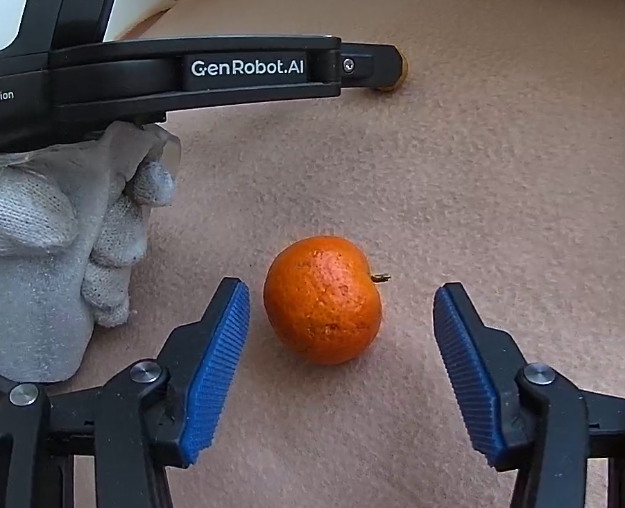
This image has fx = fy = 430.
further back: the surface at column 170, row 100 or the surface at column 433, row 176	the surface at column 433, row 176
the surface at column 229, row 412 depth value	14.8 centimetres
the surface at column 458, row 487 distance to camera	11.1 centimetres
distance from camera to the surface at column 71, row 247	13.5 centimetres
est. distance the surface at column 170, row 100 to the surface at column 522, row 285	12.8 centimetres
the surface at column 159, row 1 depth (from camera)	36.5 centimetres
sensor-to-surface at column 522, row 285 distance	13.9 centimetres
